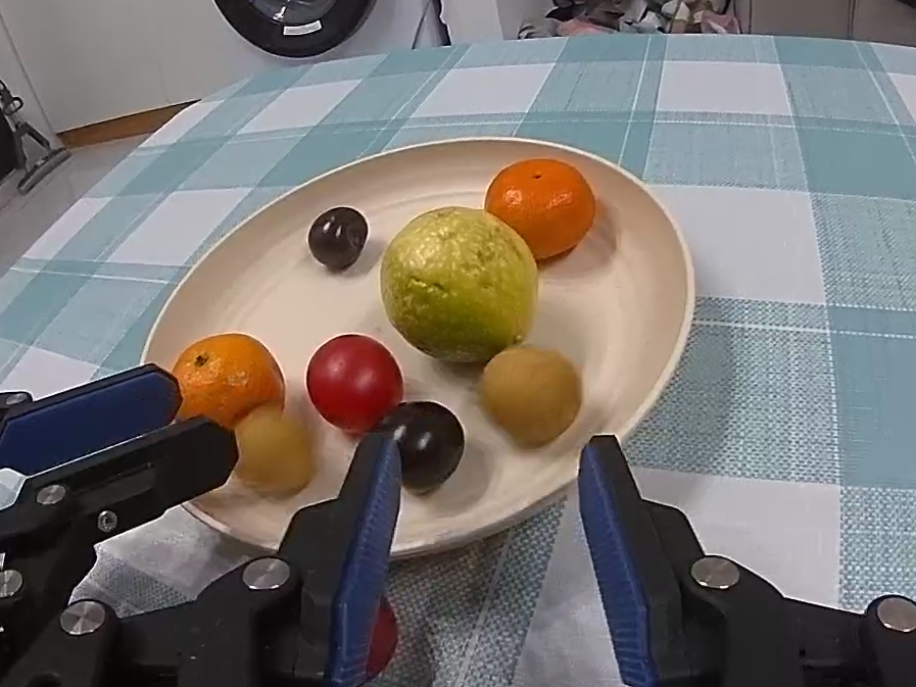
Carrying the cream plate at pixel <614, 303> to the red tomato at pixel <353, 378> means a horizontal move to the left in the frame.
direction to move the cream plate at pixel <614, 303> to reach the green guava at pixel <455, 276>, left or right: left
